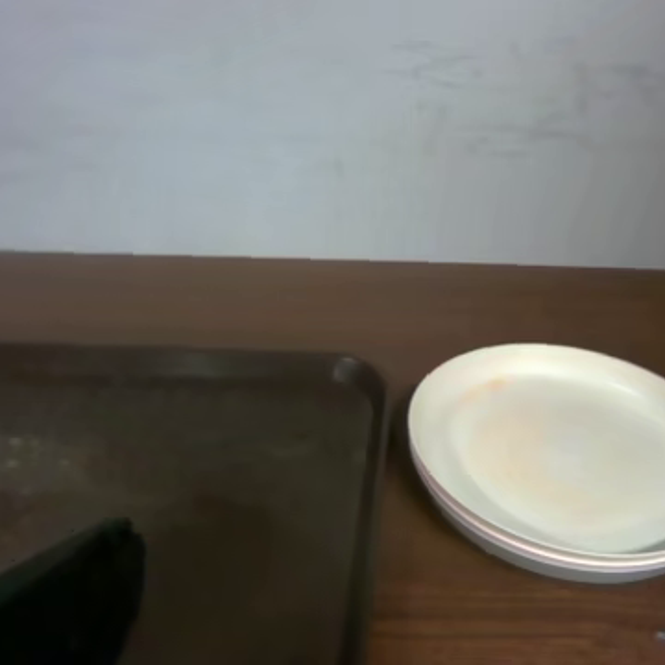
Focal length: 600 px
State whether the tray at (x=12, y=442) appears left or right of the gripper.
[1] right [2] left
2
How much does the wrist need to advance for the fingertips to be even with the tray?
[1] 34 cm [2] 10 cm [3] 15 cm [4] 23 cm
4
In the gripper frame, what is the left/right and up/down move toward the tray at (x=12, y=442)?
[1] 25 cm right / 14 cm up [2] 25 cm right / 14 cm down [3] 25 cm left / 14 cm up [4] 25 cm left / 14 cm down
4
